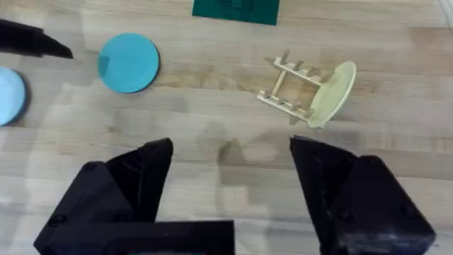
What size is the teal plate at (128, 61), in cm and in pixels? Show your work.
Physical size ≈ 11.7 cm
Opposite edges: (98, 63), (159, 63)
Size in the image = 159 - 98 = 61 px
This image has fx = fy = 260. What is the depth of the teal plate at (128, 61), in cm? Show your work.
Depth = focal length · physical size / size in the image = 260 · 11.7 / 61 = 49.9 cm
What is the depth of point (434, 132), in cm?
45.0
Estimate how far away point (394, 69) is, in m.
0.47
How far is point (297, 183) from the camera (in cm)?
45.0
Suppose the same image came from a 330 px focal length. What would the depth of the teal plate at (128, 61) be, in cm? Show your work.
Depth = focal length · physical size / size in the image = 330 · 11.7 / 61 = 63.3 cm
